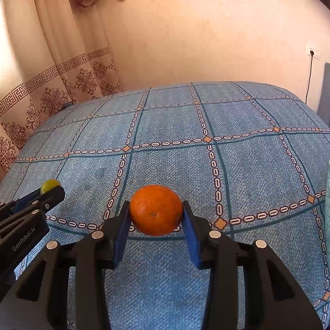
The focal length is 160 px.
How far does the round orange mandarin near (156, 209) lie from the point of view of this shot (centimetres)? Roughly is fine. 10
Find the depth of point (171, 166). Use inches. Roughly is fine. 8
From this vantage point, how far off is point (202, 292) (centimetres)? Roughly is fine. 10
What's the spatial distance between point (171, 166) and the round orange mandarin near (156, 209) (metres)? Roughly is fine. 0.11
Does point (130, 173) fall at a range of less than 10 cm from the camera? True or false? false
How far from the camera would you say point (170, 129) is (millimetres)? 256
